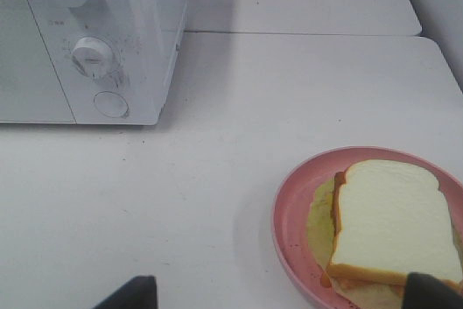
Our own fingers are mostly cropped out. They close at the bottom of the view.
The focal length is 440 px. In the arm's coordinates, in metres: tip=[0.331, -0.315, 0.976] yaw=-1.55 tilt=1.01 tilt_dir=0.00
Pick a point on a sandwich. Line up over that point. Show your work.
Sandwich: at (394, 223)
Where the gripper would land: below the image
Gap right in the image ≈ 0.111 m
Gap up in the image ≈ 0.161 m
Image right, in the arm's axes = (cos(yaw), sin(yaw)) = (cos(-1.55), sin(-1.55)) = (0.021, -1.000)
Image up, in the arm's axes = (-sin(yaw), cos(yaw)) = (1.000, 0.021)
Move = gap right * image right + gap up * image up = 0.111 * (0.021, -1.000) + 0.161 * (1.000, 0.021) = (0.163, -0.108) m
Target = tip + move = (0.331, -0.315) + (0.163, -0.108) = (0.494, -0.423) m
Length of the move = sqrt(0.163^2 + (-0.108)^2) = 0.196 m
Already lined up (within 0.02 m)? 0.196 >= 0.02, so no
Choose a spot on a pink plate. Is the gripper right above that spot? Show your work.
Pink plate: at (289, 218)
Where the gripper would land: below the image
Gap right in the image ≈ 0.024 m
Gap up in the image ≈ 0.194 m
Image right, in the arm's axes = (cos(yaw), sin(yaw)) = (cos(-1.55), sin(-1.55)) = (0.021, -1.000)
Image up, in the arm's axes = (-sin(yaw), cos(yaw)) = (1.000, 0.021)
Move = gap right * image right + gap up * image up = 0.024 * (0.021, -1.000) + 0.194 * (1.000, 0.021) = (0.195, -0.020) m
Target = tip + move = (0.331, -0.315) + (0.195, -0.020) = (0.526, -0.335) m
Length of the move = sqrt(0.195^2 + (-0.020)^2) = 0.196 m
Lined up (within 0.02 m)? 0.196 >= 0.02, so no
